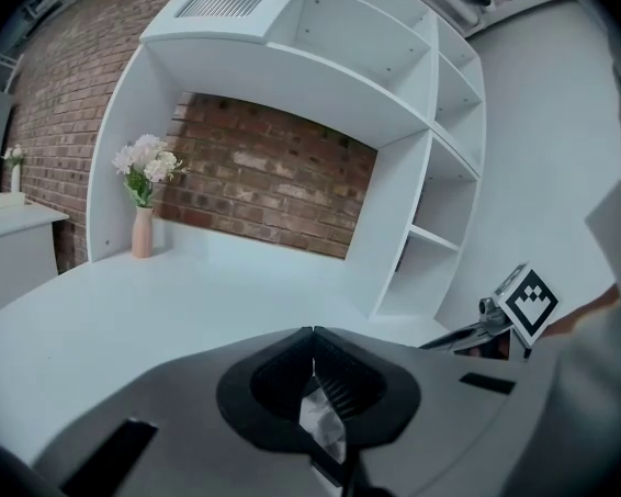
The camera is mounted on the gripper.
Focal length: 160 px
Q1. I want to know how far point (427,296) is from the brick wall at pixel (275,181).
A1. 66.8 centimetres

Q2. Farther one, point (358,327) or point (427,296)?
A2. point (427,296)

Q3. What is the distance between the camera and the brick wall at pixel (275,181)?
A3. 54.4 centimetres

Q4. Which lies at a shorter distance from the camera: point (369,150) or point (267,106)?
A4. point (267,106)

